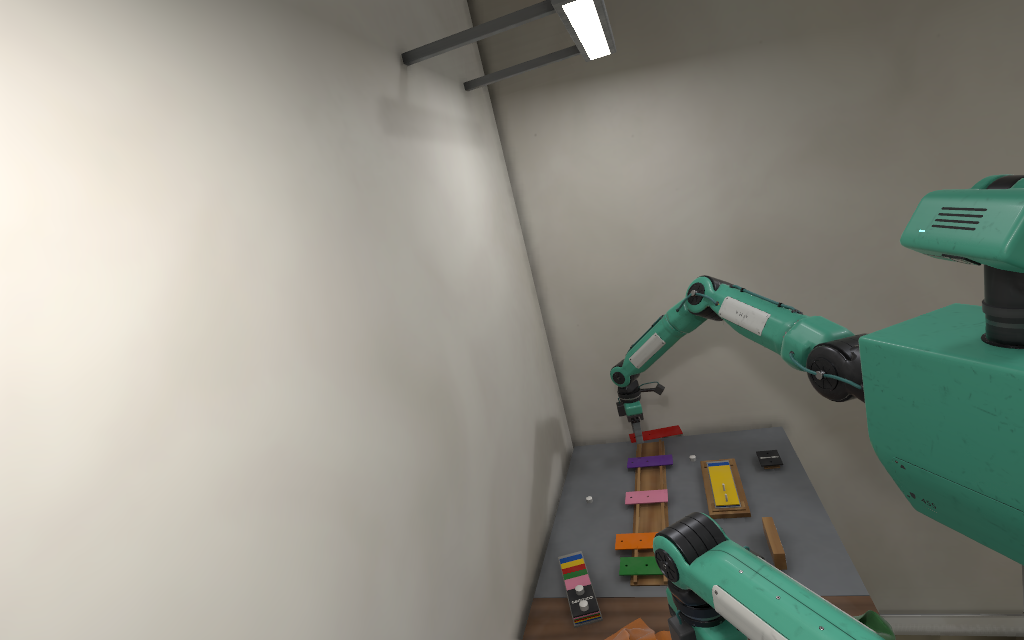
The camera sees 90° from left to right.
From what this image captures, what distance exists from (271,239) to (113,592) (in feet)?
1.178

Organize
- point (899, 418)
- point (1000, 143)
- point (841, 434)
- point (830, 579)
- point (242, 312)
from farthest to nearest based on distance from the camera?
point (841, 434)
point (1000, 143)
point (830, 579)
point (899, 418)
point (242, 312)

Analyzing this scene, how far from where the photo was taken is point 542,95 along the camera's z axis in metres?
1.521

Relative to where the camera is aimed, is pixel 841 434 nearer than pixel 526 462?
No

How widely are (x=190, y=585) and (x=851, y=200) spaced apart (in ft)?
5.349

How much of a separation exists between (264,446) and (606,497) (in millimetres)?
1129

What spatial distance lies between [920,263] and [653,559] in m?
1.080

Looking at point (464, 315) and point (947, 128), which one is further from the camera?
point (947, 128)

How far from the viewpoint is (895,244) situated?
1.401 meters

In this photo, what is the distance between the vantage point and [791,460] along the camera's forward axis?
1.413 m

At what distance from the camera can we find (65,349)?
0.371 metres

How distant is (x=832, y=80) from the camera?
4.382 ft

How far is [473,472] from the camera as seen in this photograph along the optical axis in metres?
0.993

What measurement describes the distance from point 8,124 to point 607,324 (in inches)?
57.78

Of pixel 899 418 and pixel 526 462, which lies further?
pixel 526 462

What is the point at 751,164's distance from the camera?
1.435 m

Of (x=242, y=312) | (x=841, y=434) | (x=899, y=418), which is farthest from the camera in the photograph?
(x=841, y=434)

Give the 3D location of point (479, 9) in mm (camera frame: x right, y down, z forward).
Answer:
(-95, -906, 1500)

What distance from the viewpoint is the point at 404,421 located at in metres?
0.788

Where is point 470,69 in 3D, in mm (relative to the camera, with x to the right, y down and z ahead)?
(-115, -692, 1421)

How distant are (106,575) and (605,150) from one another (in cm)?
145.3

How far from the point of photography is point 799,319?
1012mm

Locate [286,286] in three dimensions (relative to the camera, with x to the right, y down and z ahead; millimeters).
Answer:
(-261, -39, 595)
